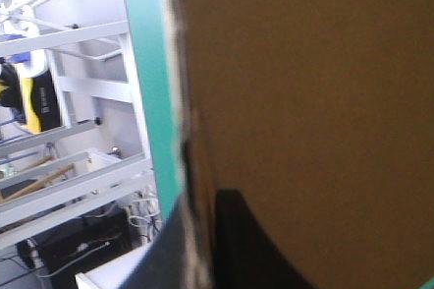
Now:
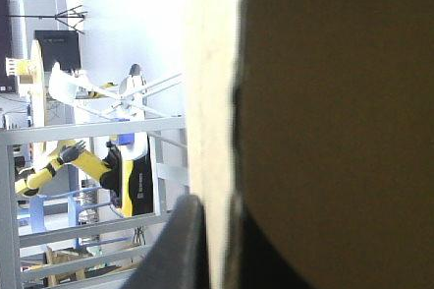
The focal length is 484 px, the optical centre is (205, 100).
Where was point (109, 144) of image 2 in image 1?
[1, 60]
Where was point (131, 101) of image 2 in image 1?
[20, 15]
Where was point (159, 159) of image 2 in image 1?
[61, 72]
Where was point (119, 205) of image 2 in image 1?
[24, 122]
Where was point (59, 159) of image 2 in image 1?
out of view
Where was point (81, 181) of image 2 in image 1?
out of view
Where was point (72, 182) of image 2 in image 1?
out of view
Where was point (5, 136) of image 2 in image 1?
out of view
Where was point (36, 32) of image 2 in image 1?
out of view
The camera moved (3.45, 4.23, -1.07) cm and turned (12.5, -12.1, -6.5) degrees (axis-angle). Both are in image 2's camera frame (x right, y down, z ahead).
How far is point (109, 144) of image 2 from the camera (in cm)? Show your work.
In image 1: (1, 60)
Lens distortion: small
Corrected for the turn = (1, 60) rotated by (-12.5, 12.1, 6.5) degrees = (113, 149)
Parallax in y = 149 - 144 = 5 px, too small to triangulate
Estimated depth: about 367.1 cm
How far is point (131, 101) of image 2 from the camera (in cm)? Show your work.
In image 1: (20, 15)
Lens distortion: small
Corrected for the turn = (20, 15) rotated by (-12.5, 12.1, 6.5) degrees = (136, 110)
Parallax in y = 110 - 101 = 9 px, too small to triangulate
Estimated depth: about 252.7 cm
